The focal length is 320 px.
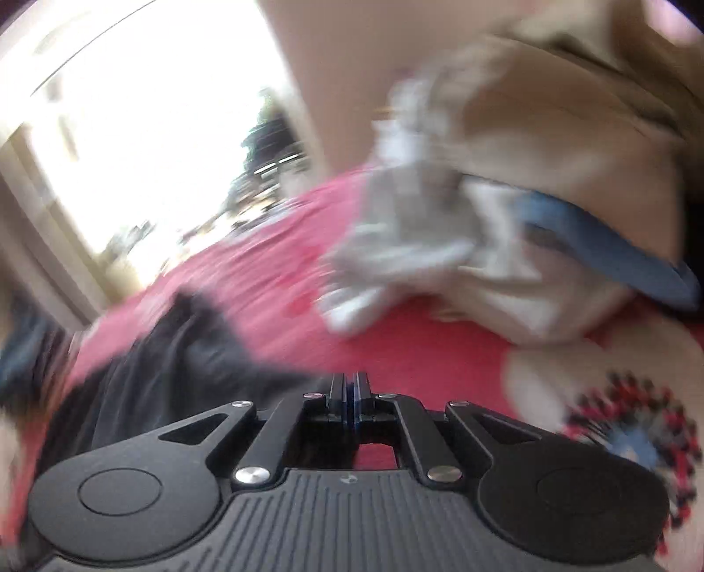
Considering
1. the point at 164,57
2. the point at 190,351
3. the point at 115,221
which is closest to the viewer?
the point at 190,351

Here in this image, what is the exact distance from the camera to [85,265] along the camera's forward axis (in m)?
1.266

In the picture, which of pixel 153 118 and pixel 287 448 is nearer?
pixel 287 448

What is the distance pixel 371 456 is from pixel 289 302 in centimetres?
16.7

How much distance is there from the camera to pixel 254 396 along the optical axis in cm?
21.7

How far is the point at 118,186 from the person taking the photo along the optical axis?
167.6 centimetres

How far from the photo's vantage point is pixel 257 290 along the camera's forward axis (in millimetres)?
328

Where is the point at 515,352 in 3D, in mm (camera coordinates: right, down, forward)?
(100, 30, 182)

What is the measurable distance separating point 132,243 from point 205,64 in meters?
1.709

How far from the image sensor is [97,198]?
1452 mm

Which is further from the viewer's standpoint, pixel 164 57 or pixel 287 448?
pixel 164 57

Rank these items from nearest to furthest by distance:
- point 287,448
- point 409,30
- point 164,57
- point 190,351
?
point 287,448 < point 190,351 < point 409,30 < point 164,57

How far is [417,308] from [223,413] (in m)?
0.179

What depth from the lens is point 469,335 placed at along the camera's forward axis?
0.669 feet

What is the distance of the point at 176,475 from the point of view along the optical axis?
5.0cm

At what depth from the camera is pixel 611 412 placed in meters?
0.128

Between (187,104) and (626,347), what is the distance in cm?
307.1

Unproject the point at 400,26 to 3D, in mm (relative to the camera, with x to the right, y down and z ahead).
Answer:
(223, -1258, 1083)

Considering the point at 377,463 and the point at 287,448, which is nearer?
the point at 287,448

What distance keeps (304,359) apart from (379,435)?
14.5 cm

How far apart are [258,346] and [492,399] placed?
0.182 meters

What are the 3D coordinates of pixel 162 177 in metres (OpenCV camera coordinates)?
(-1.192, -0.791, 1.707)

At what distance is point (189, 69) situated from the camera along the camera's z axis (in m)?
2.024
